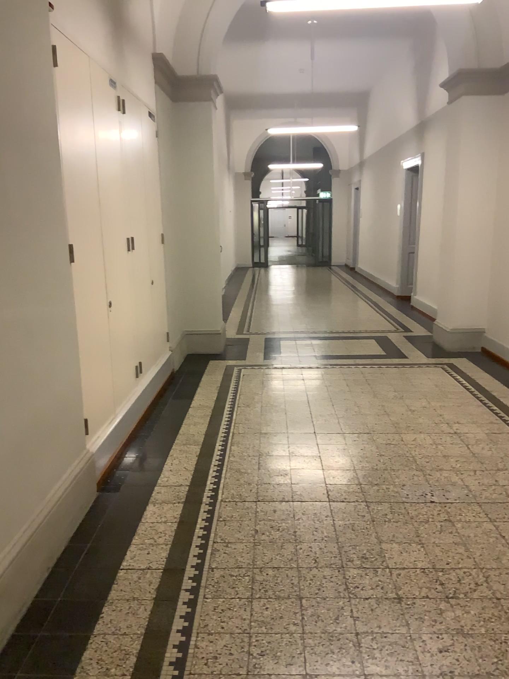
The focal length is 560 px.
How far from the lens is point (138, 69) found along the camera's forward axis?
179 inches

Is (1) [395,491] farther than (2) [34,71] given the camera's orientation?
Yes

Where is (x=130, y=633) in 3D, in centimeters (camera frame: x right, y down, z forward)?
(-47, 114, 214)

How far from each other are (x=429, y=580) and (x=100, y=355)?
7.45ft

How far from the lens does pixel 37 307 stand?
2510 mm

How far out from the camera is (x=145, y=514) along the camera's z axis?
2.99 meters

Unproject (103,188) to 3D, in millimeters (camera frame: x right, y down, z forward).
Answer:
(-963, -922, 3617)

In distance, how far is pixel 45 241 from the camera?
2574 millimetres

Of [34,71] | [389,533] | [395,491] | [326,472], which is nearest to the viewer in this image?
[34,71]

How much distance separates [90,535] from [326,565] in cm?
116

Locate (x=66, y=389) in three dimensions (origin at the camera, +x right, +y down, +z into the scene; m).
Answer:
(-0.95, 0.29, 2.86)

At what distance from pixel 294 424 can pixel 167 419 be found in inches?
39.9

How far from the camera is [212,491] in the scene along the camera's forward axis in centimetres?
326

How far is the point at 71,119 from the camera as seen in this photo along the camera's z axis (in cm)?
308

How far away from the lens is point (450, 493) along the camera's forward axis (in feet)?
10.3

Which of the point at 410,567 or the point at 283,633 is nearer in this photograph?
the point at 283,633

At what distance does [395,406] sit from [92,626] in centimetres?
306

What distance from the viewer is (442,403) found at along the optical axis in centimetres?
466

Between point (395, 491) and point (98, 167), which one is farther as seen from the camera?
point (98, 167)

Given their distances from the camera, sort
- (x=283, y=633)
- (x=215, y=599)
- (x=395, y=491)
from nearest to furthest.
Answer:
(x=283, y=633)
(x=215, y=599)
(x=395, y=491)

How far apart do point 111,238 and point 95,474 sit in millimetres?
1538

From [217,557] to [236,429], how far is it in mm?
1623

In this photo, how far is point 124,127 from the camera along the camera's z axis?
4199mm
